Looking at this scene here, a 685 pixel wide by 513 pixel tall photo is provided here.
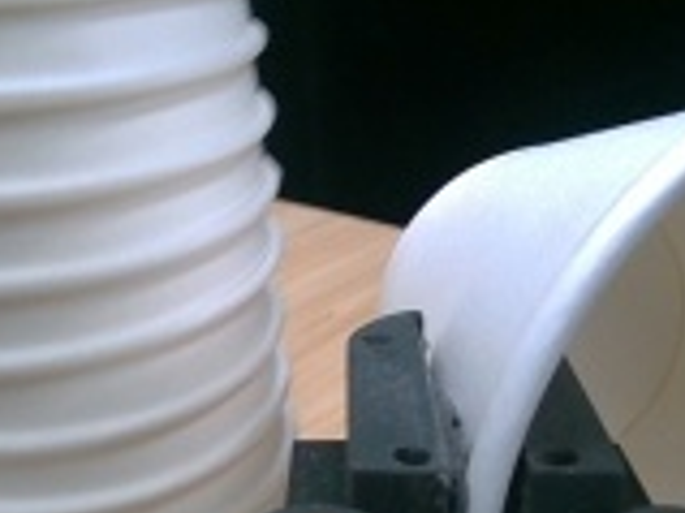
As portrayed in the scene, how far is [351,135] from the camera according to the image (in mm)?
1548

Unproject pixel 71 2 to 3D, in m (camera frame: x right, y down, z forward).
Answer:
(-0.038, -0.035, 0.135)

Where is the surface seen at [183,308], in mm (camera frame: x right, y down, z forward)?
(-27, 9, 158)

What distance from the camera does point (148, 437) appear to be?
0.16 meters

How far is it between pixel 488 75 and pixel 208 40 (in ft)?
4.01

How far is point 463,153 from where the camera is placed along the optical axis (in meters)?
1.41

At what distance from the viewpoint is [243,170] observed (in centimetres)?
16.6

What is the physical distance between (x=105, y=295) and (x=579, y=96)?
1177 mm

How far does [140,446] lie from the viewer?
6.32 inches

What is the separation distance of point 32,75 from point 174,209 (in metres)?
0.03

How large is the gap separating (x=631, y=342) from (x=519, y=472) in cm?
13.0

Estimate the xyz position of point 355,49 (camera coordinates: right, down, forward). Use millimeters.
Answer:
(20, -317, 1481)

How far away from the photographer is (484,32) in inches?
51.94

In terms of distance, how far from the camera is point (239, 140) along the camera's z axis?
0.16 meters

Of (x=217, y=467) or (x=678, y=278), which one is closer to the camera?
(x=217, y=467)

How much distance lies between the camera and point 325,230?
648mm

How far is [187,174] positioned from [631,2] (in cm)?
112.1

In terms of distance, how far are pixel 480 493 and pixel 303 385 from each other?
1.221ft

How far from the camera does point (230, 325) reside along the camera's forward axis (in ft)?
0.55
